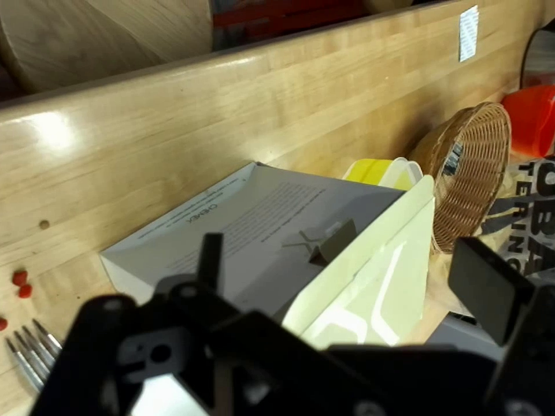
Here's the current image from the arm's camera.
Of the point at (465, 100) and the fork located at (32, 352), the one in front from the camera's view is the fork located at (32, 352).
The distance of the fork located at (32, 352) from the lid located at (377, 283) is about 0.223 m.
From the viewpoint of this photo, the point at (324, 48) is 0.420 m away.
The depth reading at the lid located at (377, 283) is 0.243 m.
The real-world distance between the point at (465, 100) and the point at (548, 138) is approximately 0.279 m.
